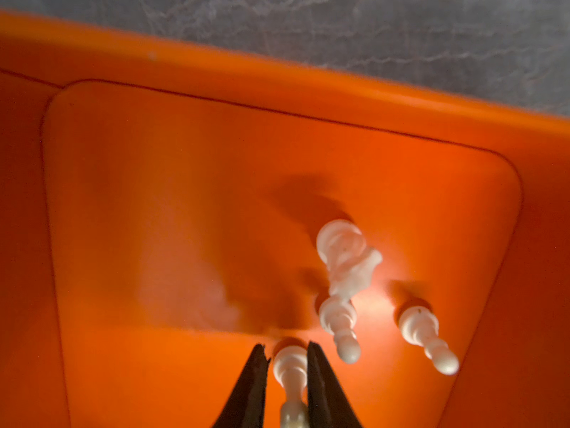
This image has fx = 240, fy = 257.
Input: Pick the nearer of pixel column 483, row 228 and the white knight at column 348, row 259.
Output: white knight at column 348, row 259
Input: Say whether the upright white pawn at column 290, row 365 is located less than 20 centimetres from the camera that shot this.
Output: yes
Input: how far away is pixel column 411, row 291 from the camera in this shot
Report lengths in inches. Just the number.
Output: 4.0
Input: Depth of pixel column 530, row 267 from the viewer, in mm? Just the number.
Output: 87
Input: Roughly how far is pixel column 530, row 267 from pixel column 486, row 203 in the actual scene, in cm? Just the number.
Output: 2.6
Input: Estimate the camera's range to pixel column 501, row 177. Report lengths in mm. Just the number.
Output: 90
